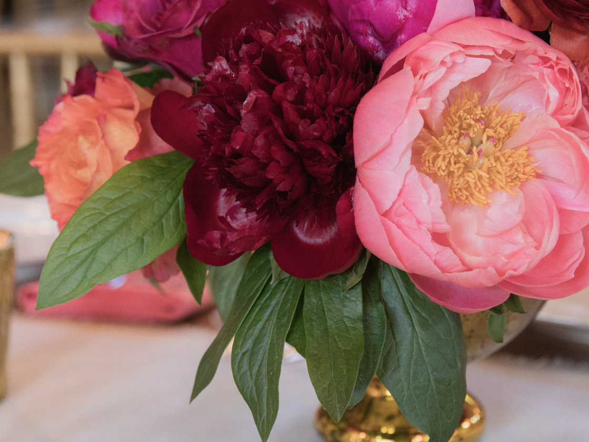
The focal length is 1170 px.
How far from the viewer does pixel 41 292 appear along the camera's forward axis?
0.57 metres

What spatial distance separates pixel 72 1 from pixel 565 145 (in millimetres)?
5158

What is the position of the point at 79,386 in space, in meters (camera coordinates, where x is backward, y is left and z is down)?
(-0.81, 0.15, 0.11)

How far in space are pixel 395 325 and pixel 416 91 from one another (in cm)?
14

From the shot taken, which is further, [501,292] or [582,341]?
[582,341]

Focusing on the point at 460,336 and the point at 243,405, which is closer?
the point at 460,336

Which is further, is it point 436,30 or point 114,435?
point 114,435

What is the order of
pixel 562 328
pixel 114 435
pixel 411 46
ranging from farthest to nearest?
1. pixel 562 328
2. pixel 114 435
3. pixel 411 46

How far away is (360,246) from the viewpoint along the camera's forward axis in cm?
56

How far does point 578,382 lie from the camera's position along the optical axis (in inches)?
32.2

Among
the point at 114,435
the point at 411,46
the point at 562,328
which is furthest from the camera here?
the point at 562,328

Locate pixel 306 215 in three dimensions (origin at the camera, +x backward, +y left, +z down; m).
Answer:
(-0.55, -0.01, 0.00)

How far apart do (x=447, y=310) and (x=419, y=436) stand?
13 cm

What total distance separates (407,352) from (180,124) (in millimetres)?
161

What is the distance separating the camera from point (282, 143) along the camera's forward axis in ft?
1.74

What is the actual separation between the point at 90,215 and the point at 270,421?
134mm

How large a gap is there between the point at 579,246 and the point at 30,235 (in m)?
0.65

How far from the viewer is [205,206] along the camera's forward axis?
57 centimetres

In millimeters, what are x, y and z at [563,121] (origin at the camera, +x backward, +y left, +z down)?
(-536, -123, -46)

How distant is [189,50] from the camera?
0.61 meters

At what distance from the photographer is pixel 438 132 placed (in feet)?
1.78

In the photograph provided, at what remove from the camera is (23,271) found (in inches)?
39.2

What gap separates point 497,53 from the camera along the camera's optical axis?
53 cm
